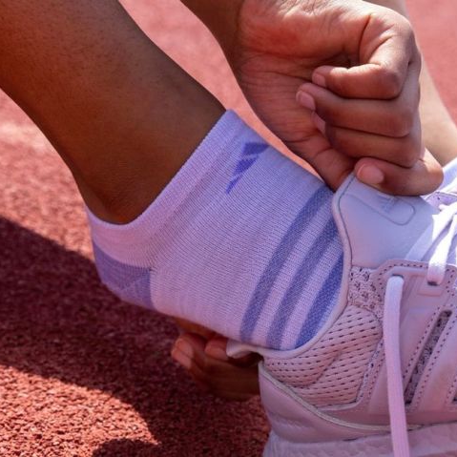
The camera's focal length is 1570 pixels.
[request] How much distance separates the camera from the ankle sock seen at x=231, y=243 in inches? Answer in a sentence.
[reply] Along the camera's viewing axis, the ankle sock seen at x=231, y=243 is 29 inches out.
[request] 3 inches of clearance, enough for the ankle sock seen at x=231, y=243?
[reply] no
